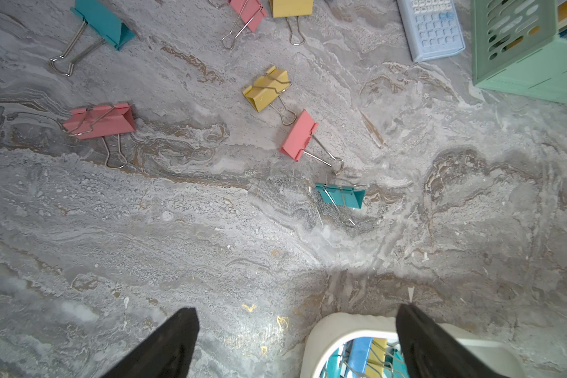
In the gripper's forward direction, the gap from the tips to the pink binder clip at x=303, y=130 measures 7.3 inches.
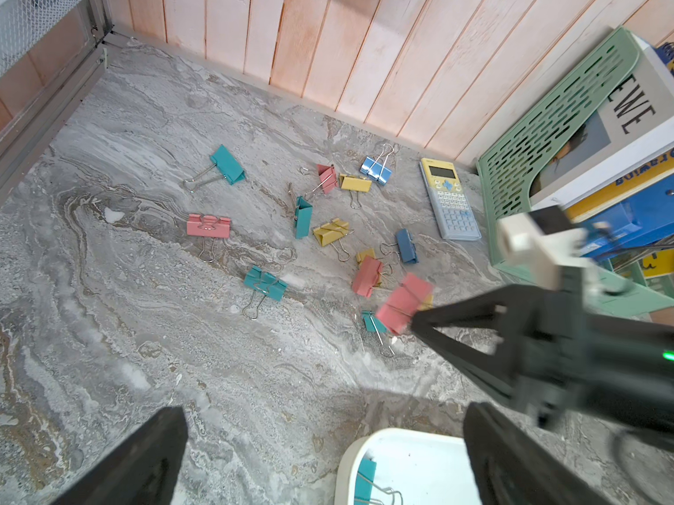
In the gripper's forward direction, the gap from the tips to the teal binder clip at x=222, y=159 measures 14.6 inches.
